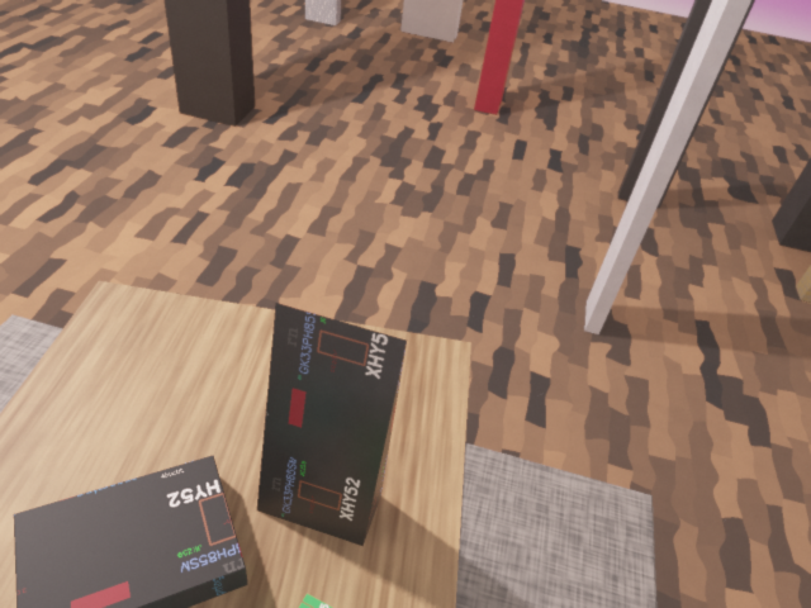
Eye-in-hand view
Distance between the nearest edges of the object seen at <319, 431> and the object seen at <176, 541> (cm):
1.9
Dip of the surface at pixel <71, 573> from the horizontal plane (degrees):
0
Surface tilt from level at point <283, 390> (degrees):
76
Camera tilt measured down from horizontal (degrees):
42
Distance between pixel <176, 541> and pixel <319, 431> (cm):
11.7
